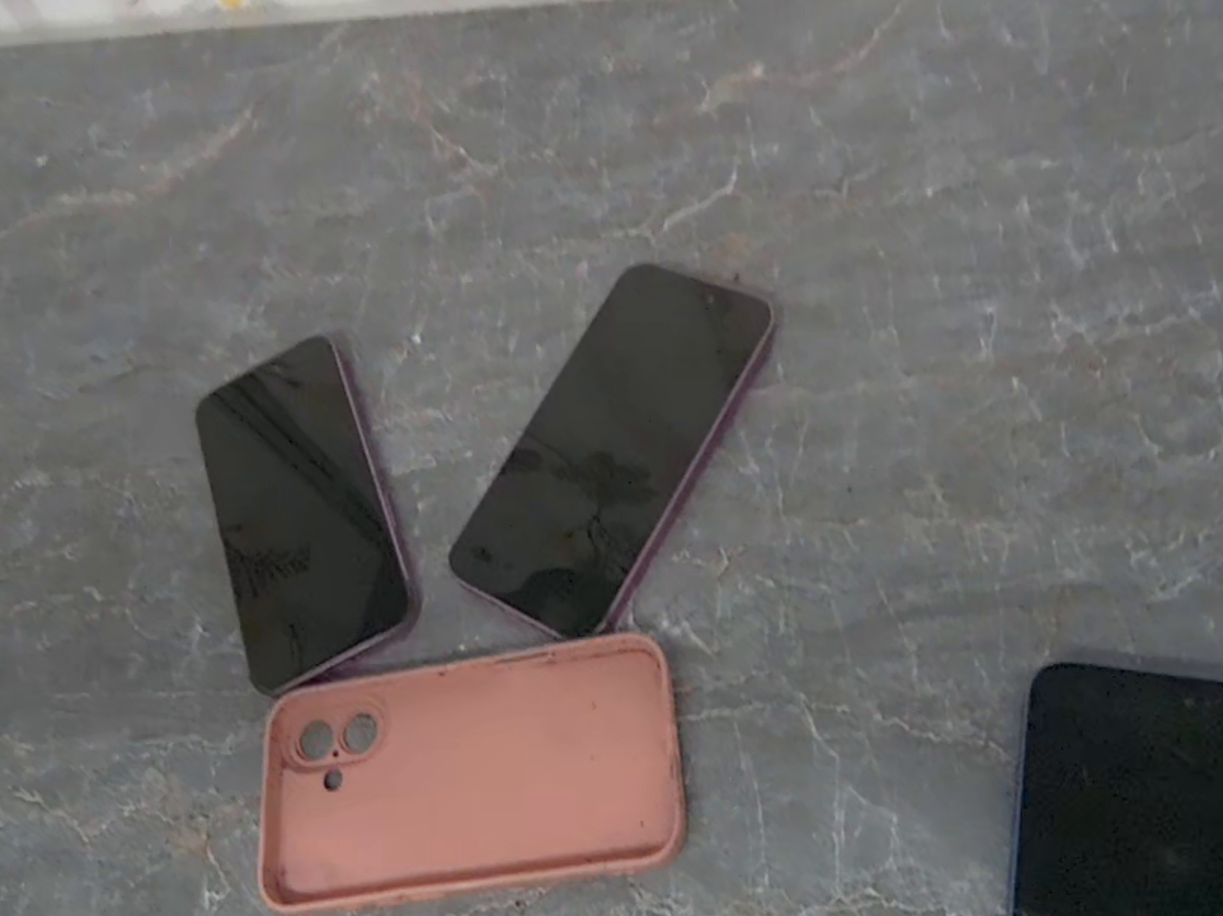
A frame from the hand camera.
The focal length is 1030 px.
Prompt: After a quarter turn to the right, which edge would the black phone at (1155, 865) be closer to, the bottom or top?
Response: bottom

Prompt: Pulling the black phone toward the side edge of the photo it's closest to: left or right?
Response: right

